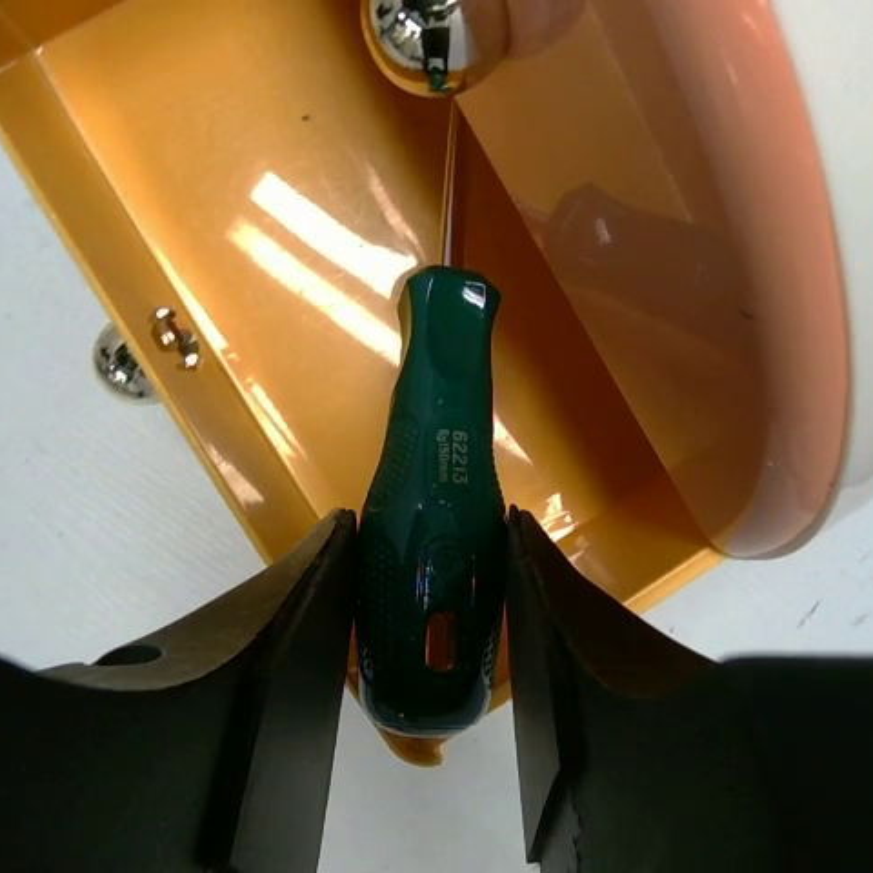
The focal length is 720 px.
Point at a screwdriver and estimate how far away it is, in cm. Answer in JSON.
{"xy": [431, 590], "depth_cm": 13.4}
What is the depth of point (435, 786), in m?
0.317
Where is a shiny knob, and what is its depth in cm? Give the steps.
Position in the image: (435, 46)
Edge pixels: (370, 48), (506, 48)
Size in the image = 506 - 370 = 136 px
True size ~ 2.2 cm
Depth = focal length * true size / size in the image = 720 * 2.2 / 136 = 11.6 cm
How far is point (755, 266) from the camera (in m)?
0.084
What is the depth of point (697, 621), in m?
0.322
